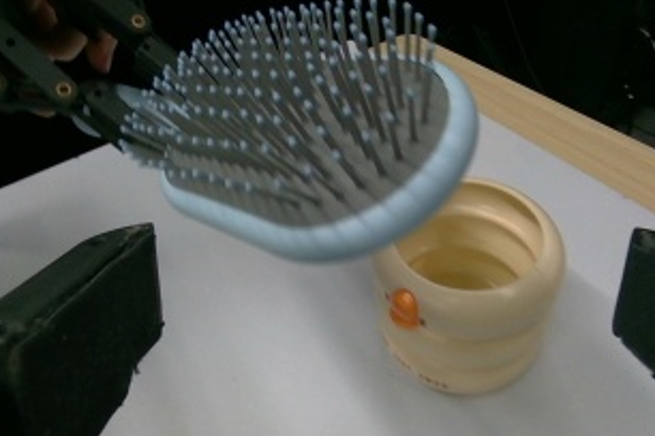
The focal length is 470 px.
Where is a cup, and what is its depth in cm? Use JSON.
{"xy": [471, 272], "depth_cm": 30.0}
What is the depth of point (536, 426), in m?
0.266
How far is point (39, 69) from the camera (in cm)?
17.0
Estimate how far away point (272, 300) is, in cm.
35.1
